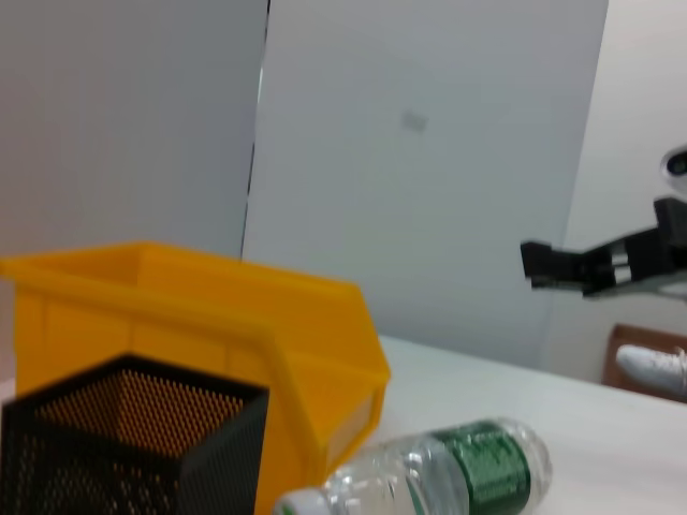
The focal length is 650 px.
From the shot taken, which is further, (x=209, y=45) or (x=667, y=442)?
(x=209, y=45)

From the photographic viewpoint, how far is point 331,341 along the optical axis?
1.560 ft

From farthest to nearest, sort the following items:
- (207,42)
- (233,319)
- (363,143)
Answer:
(363,143) → (207,42) → (233,319)

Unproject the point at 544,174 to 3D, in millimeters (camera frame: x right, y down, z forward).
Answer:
(257, -107, 810)

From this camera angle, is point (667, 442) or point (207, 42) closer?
point (667, 442)

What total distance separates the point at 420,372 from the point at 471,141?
31.2cm

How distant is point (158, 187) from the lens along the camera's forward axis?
66.5cm

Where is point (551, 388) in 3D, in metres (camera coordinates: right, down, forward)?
(0.223, 0.133, 0.685)

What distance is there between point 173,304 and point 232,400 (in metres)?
0.10

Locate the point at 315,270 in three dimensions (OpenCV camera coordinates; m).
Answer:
(-0.029, 0.013, 0.875)

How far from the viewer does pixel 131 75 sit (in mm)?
594

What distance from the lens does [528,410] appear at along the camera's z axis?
61.1 cm

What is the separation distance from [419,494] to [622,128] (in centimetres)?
245.2

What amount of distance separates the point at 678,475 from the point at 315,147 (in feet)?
1.79

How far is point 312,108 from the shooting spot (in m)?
0.84

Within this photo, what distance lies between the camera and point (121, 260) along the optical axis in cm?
51.0

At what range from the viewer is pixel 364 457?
358 mm

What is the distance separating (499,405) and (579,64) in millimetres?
428

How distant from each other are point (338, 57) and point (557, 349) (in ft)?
7.55

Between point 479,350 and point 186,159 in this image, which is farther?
point 479,350

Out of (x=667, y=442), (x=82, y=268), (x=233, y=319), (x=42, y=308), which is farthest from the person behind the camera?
(x=667, y=442)

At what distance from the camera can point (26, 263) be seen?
0.42 metres

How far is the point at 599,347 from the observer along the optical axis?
2.79m
